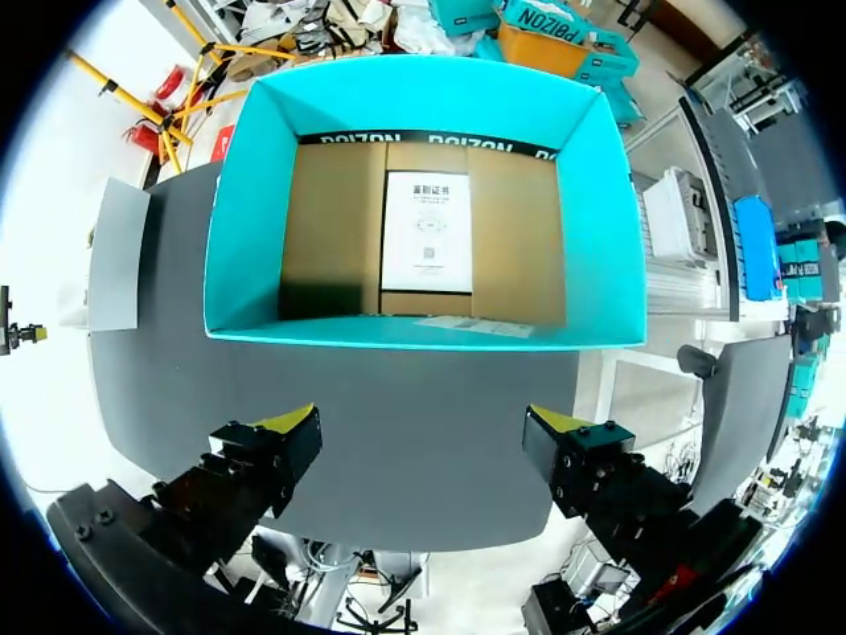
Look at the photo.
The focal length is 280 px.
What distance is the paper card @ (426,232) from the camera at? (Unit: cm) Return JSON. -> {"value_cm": 34.9}
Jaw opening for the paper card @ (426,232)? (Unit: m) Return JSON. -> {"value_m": 0.113}
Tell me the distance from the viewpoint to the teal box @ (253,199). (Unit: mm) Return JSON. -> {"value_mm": 250}
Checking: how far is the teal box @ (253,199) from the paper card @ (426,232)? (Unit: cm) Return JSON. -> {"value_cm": 21.8}
